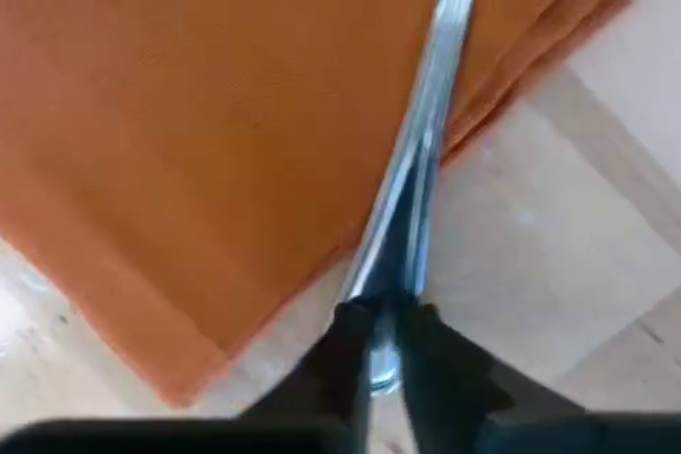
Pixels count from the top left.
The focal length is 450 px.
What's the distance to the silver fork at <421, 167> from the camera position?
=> 9.5 cm
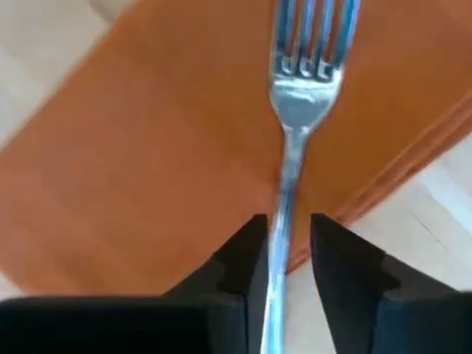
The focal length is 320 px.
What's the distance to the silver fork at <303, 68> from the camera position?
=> 12.4 cm
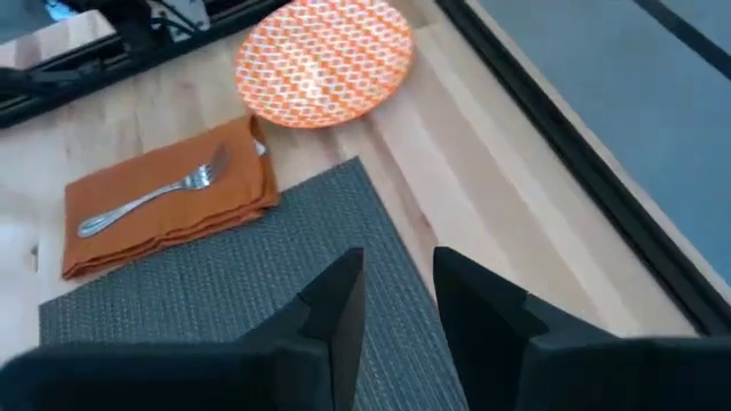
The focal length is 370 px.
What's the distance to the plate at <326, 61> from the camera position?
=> 45.3 cm
